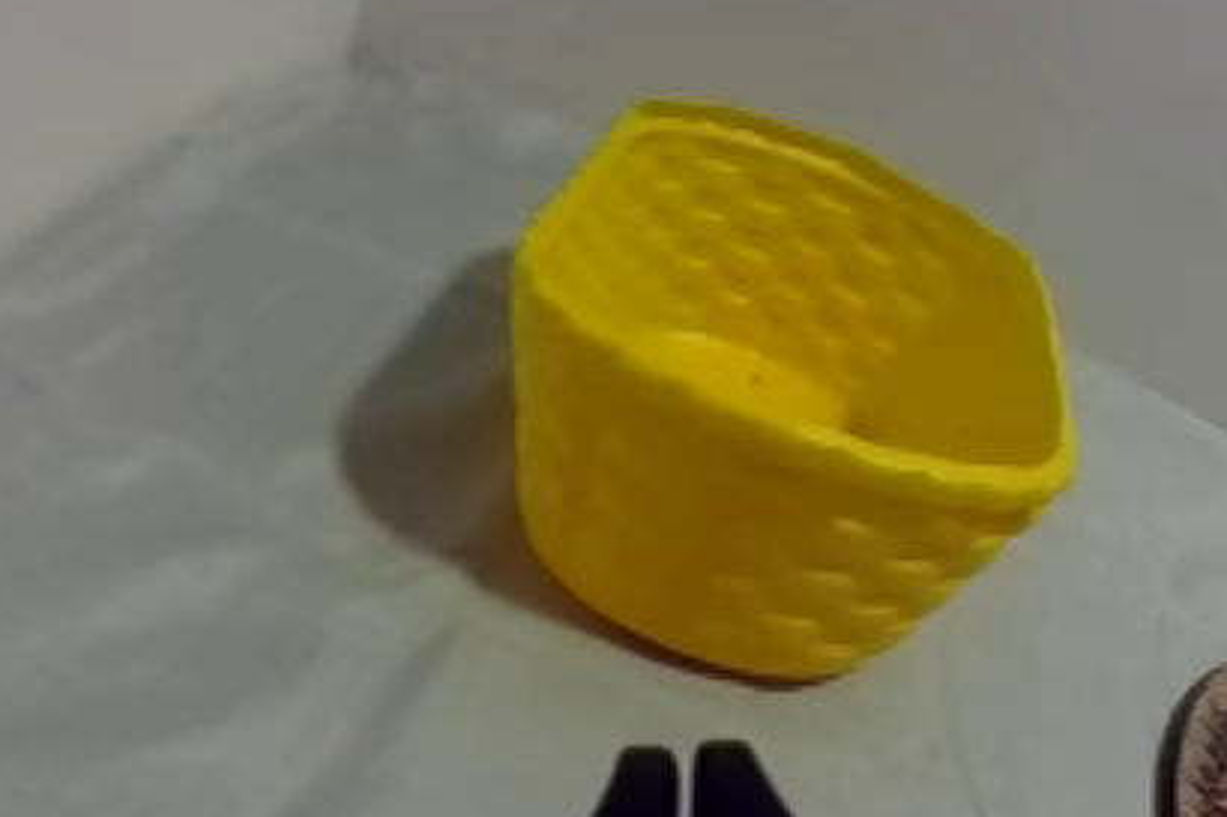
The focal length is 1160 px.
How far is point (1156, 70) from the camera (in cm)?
57.4
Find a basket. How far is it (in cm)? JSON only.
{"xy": [800, 441], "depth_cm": 33.0}
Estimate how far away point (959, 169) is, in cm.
64.0
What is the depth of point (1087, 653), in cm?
43.6
